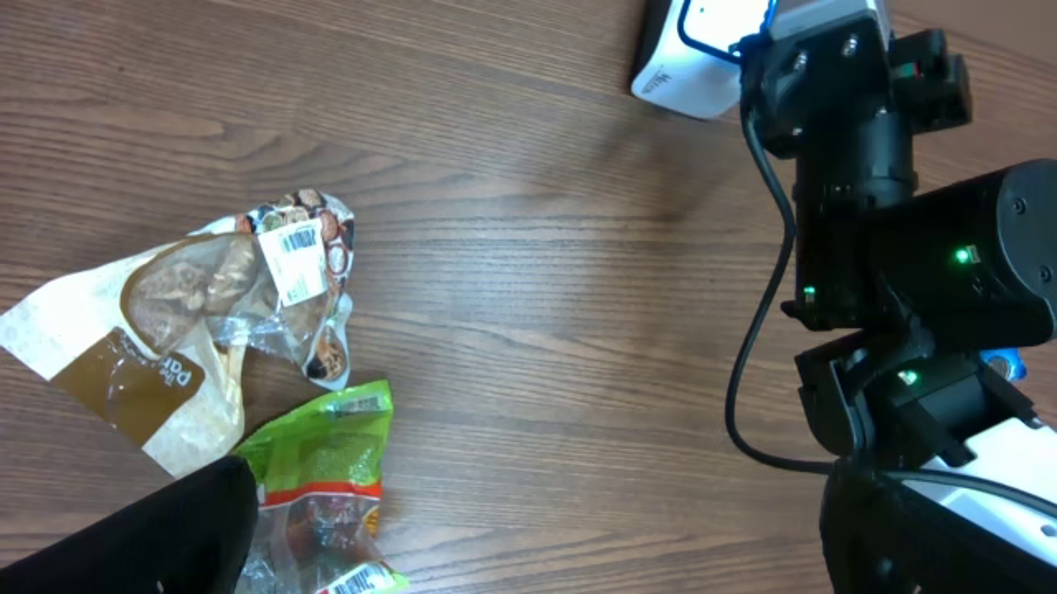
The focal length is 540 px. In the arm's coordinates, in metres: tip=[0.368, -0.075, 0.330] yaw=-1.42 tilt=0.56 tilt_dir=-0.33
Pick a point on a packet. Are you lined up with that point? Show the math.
Packet: pixel (134, 330)
Spot straight below the gripper: (408, 356)
Gap right in the image ≈ -0.173 m
Gap up in the image ≈ 0.021 m
Image right, in the arm's axes = (cos(yaw), sin(yaw)) = (cos(-1.42), sin(-1.42)) = (0.150, -0.989)
Image up, in the arm's axes = (-sin(yaw), cos(yaw)) = (0.989, 0.150)
Move = gap right · image right + gap up · image up = -0.173 · (0.150, -0.989) + 0.021 · (0.989, 0.150) = (-0.005, 0.174) m
Goal = tip + move = (0.368, -0.075) + (-0.005, 0.174) = (0.363, 0.099) m
Length of the move = √((-0.005)² + 0.174²) = 0.174 m
Lined up (within 0.02 m)? 0.174 ≥ 0.02, so no
